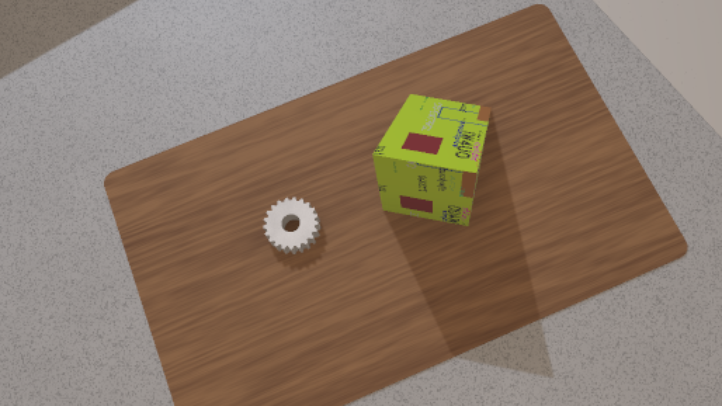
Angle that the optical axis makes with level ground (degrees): 68 degrees
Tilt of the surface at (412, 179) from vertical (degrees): 0 degrees
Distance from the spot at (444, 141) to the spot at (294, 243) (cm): 17 cm
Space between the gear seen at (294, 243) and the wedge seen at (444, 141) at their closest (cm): 6 cm
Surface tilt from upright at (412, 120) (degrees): 46 degrees
